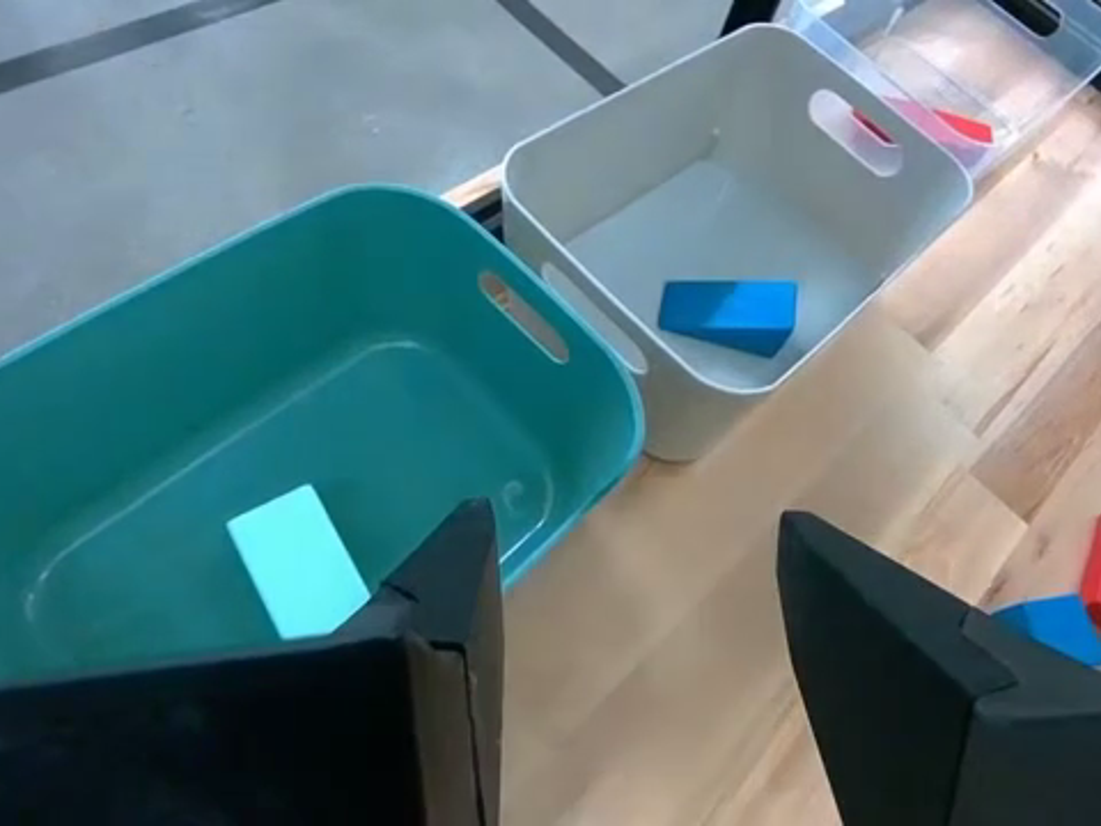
(1) Turning the camera which way, right or left, would succeed in moving the teal bin at (352, 359) toward the centre of the frame?
Solution: left
(2) Compared with the spot now at the image centre, does the teal bin at (352, 359) slip out of the picture later or earlier when the camera turns right?
Solution: earlier
